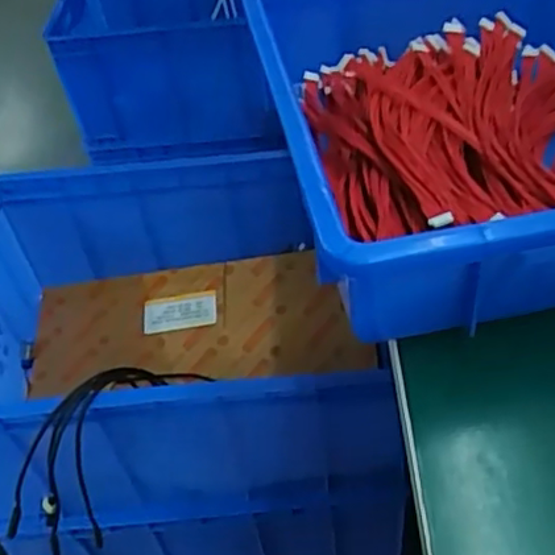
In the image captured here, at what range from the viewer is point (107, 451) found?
31.53 inches

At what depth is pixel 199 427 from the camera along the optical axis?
788mm

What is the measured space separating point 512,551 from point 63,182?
85.4 cm

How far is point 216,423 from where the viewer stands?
786 millimetres

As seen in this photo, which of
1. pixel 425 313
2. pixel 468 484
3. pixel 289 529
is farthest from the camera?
pixel 289 529

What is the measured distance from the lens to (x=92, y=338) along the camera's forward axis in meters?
1.026

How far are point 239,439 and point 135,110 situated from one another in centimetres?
82.9

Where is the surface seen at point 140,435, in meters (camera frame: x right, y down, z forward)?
(-0.144, 0.167, 0.789)

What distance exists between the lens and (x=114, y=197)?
1045 mm

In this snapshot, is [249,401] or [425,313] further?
[249,401]

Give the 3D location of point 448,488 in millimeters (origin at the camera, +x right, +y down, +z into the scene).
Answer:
(76, 93, 321)

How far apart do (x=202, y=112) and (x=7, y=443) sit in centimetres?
82.1

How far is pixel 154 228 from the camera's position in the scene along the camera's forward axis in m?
1.106

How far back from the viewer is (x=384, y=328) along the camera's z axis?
368 millimetres

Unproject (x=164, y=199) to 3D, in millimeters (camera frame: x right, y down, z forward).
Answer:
(-156, -107, 1053)

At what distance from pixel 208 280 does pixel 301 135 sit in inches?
26.23

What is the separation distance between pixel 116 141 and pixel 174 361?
63.4 centimetres

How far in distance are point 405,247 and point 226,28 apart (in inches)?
43.45

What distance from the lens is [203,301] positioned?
3.287ft

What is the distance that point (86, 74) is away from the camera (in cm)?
142.2

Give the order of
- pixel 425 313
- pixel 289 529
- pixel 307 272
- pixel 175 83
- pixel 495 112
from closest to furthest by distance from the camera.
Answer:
pixel 425 313 → pixel 495 112 → pixel 289 529 → pixel 307 272 → pixel 175 83

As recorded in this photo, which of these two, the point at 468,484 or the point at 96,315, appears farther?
the point at 96,315

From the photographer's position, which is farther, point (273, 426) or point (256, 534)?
point (256, 534)
